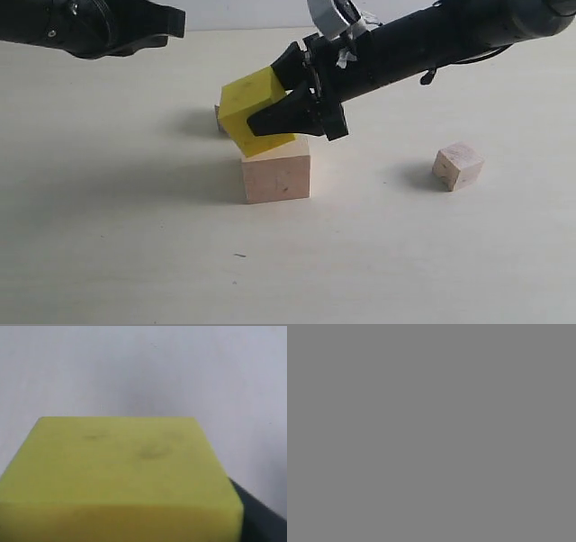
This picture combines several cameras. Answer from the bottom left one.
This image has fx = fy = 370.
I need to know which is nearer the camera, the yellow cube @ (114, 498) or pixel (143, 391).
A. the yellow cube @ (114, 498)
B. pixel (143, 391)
A
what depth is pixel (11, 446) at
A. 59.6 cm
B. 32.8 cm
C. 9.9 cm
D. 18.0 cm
B
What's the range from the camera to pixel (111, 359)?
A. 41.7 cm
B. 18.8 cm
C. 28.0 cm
A
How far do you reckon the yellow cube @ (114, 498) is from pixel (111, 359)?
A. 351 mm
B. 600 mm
A
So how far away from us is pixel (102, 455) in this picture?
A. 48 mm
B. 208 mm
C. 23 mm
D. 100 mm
D
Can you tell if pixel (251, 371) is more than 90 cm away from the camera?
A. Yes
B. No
B
